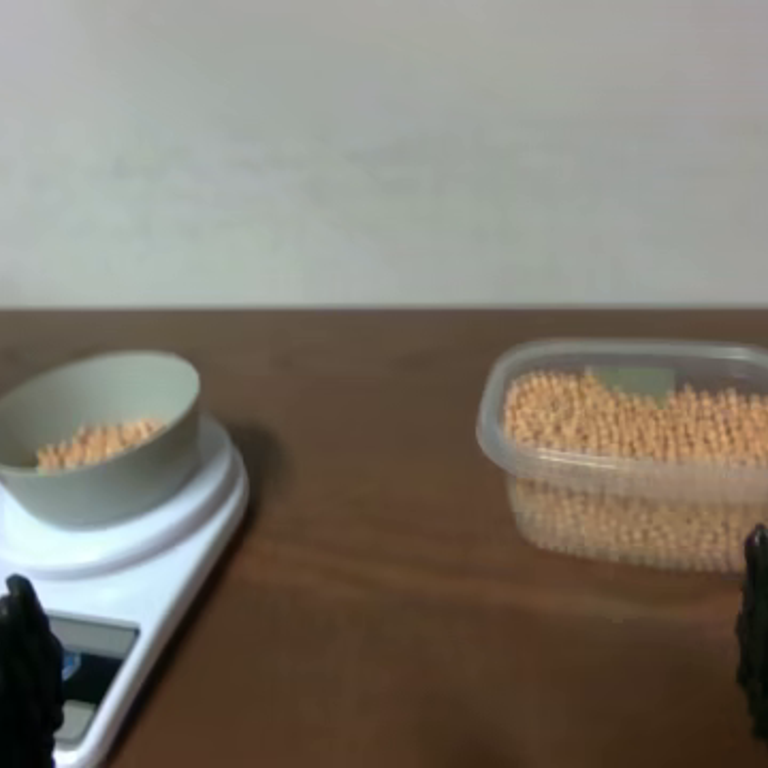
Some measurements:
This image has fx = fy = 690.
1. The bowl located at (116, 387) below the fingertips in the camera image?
No.
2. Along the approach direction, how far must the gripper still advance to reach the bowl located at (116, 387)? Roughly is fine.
Still 31 cm.
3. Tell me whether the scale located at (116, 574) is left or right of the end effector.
Left.
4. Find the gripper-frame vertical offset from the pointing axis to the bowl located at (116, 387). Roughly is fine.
You'd move 11 cm down.
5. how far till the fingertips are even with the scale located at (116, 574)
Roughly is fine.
Close to 20 cm.
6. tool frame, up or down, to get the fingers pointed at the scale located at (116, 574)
Move down.
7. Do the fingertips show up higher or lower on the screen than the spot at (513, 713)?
In the picture, the fingertips appear higher than the spot at (513, 713).
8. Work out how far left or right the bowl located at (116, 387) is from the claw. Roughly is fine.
It's 16 cm left.
